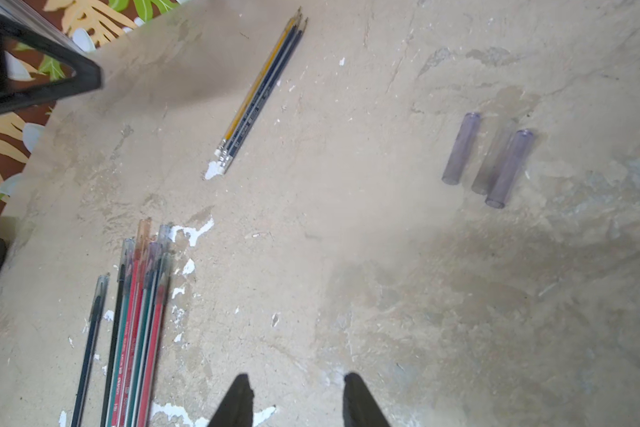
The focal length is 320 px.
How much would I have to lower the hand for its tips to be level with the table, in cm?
11.2 cm
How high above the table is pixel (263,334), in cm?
0.0 cm
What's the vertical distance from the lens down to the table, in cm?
20.7 cm
